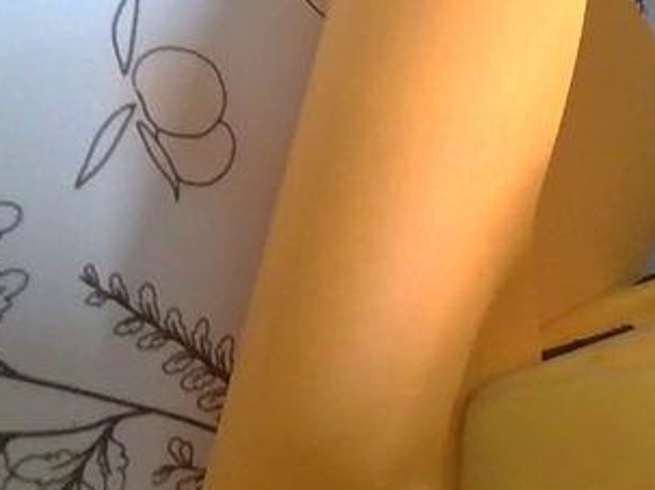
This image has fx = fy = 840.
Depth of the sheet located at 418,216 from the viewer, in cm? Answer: 8.2 cm
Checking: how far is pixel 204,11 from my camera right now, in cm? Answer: 8.9 cm
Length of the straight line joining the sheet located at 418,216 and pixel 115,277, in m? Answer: 0.029 m
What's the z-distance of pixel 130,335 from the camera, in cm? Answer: 8.2 cm
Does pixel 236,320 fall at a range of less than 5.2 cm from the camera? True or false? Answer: false
